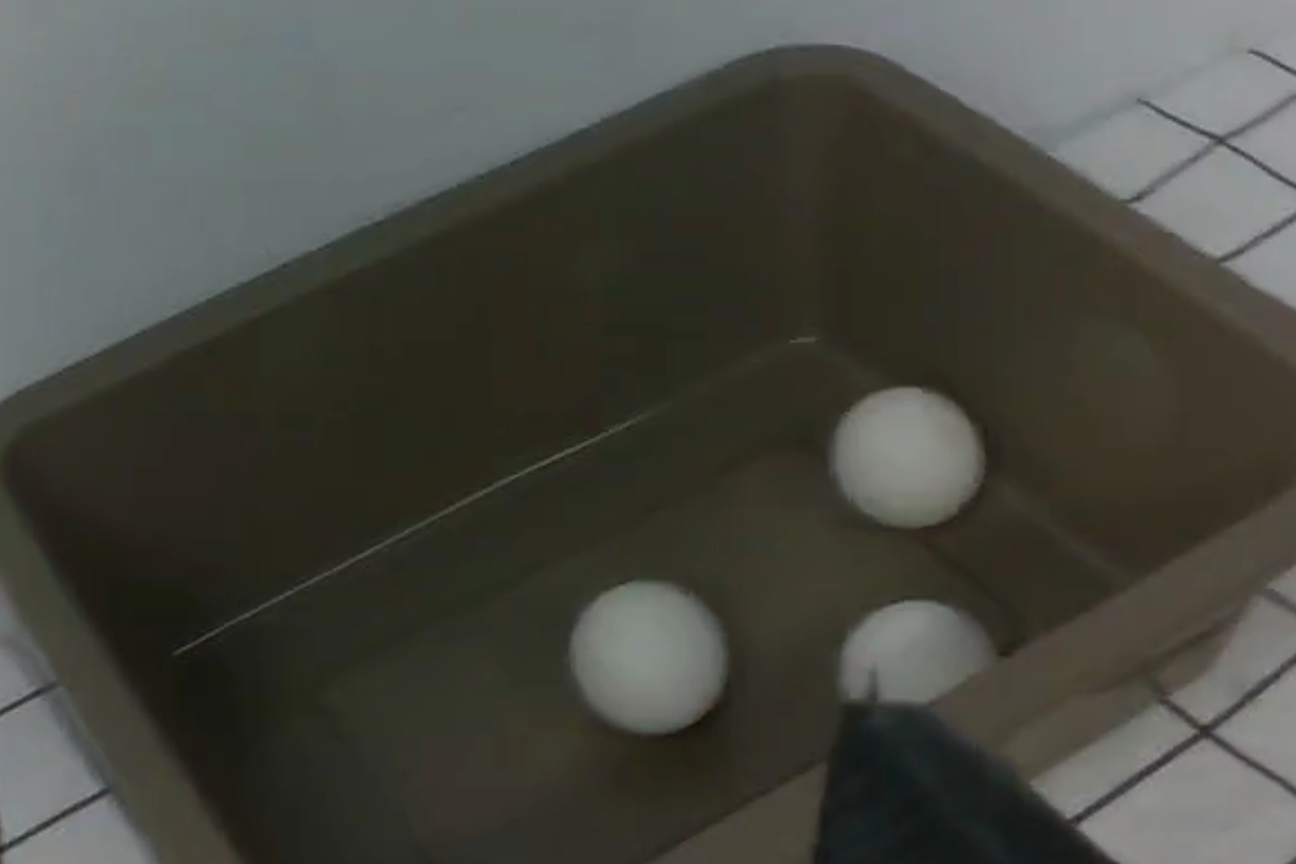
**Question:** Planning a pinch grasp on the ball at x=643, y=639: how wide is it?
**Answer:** 1.6 inches

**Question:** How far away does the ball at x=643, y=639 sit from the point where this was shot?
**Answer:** 20.3 inches

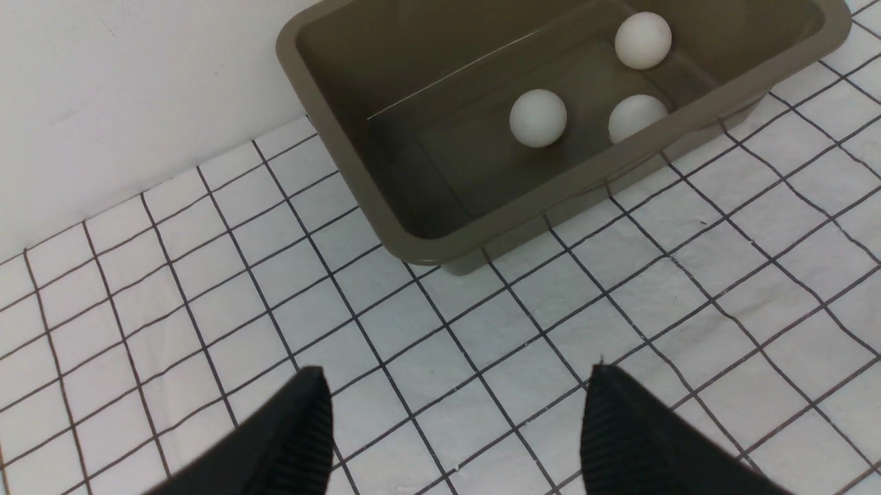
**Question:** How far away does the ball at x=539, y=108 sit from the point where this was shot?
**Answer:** 16.7 inches

